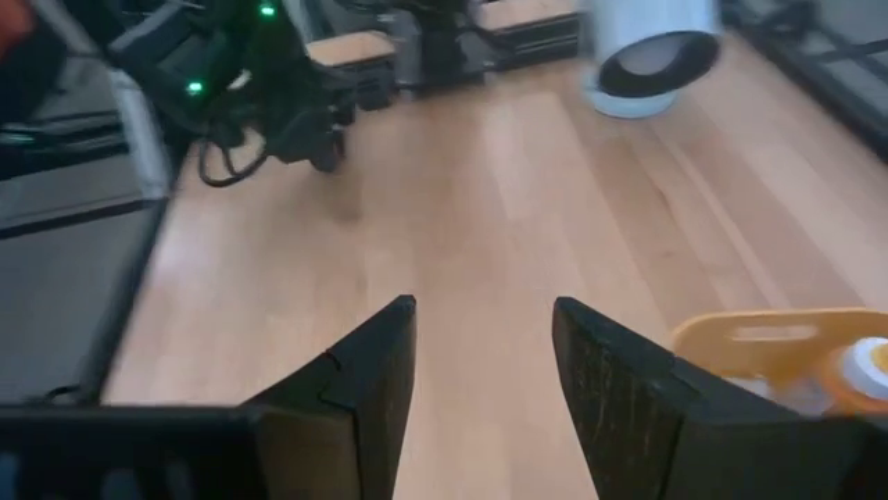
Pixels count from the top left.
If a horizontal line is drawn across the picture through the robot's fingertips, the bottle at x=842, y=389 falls below it.
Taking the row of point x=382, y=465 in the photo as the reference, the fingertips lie above it.
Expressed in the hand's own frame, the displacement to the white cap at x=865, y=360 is 0.194 m to the right, 0.071 m down and 0.088 m forward.
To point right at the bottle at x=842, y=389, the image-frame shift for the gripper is down.
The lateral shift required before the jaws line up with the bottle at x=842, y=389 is 0.192 m to the right.
